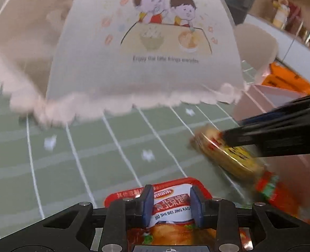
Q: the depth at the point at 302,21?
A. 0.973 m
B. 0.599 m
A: A
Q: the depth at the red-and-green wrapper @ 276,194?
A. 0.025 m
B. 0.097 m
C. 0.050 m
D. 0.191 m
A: D
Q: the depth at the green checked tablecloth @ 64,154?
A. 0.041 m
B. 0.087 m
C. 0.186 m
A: C
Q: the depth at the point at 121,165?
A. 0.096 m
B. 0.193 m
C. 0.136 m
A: B
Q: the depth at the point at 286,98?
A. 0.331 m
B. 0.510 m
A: A
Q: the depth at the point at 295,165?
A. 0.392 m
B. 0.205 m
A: B
